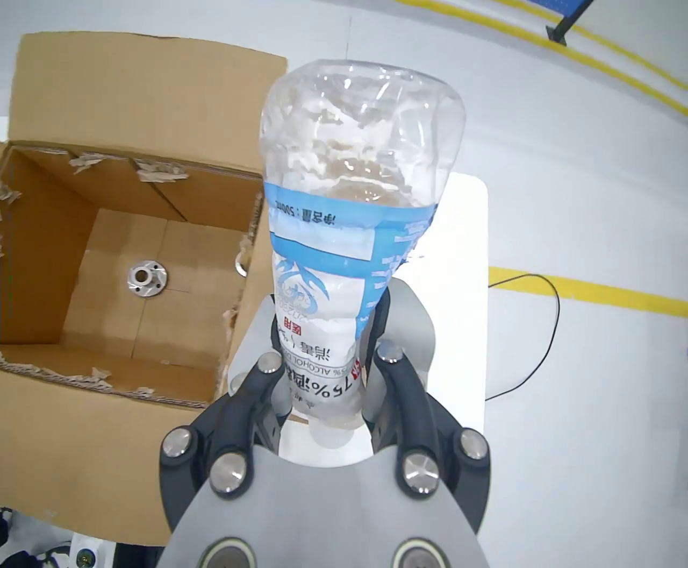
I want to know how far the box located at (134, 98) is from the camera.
0.249 metres
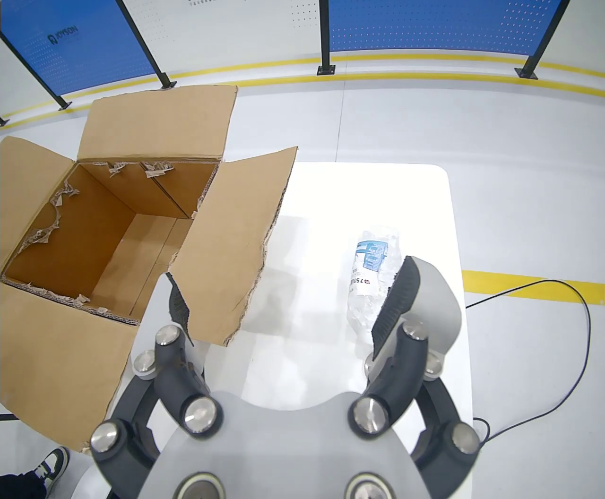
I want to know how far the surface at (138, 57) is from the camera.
1.903 metres
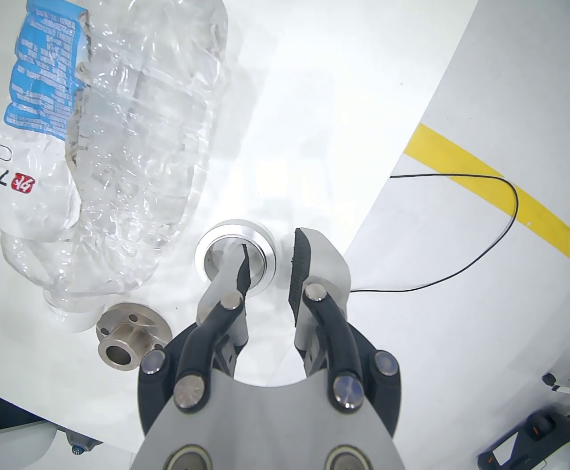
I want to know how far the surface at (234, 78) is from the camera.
0.108 metres
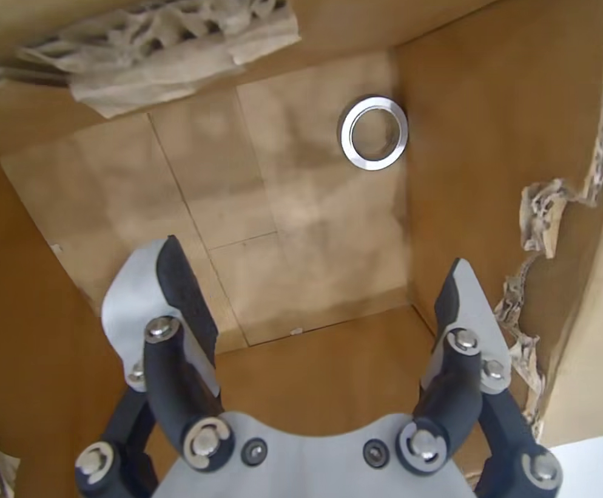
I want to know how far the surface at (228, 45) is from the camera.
0.071 metres
